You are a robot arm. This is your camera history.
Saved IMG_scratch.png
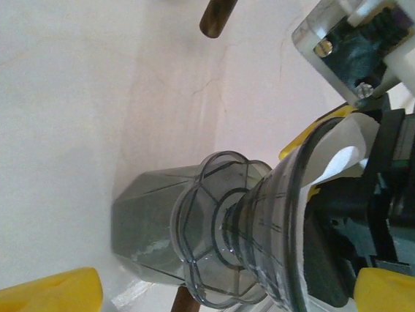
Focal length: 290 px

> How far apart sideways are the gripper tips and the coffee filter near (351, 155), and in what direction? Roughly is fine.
It comes to 5 cm to the right.
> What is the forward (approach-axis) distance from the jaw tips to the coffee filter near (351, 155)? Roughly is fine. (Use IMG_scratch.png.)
The coffee filter near (351, 155): 5 cm.
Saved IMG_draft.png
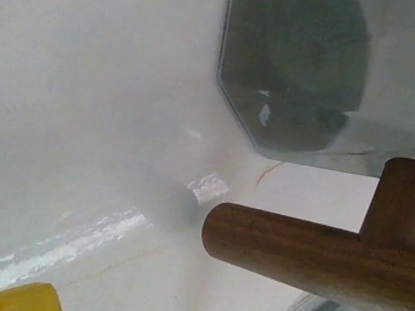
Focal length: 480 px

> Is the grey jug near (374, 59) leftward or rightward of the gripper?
It's right for the grey jug near (374, 59).
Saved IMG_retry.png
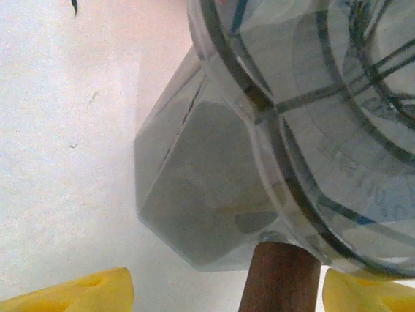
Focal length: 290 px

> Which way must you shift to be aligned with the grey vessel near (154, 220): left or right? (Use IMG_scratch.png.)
I'm going with left.
